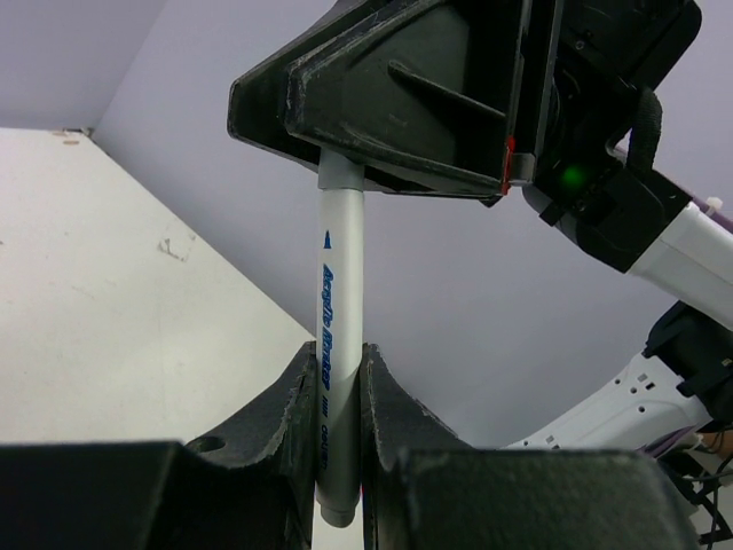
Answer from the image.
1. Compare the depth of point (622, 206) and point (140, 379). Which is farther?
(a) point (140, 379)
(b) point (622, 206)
a
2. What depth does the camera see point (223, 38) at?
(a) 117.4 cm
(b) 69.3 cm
b
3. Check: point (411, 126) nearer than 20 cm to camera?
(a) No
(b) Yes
b
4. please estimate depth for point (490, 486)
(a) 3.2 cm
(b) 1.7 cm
a
